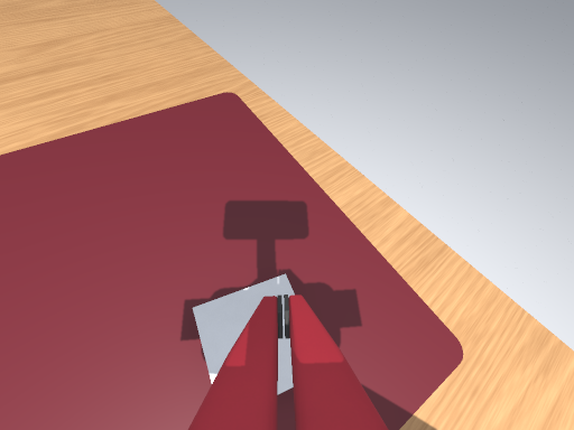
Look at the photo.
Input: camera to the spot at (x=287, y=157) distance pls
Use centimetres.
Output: Estimated at 32.3 centimetres.
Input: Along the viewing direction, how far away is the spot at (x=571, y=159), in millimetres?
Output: It's roughly 1449 millimetres from the lens.
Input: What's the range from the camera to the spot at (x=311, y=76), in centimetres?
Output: Depth: 159.5 centimetres.
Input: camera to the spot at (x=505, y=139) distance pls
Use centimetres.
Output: It's about 147.9 centimetres away.
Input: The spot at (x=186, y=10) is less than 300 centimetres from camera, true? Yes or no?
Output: Yes.
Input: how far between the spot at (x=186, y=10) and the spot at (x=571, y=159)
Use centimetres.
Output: About 236.3 centimetres.
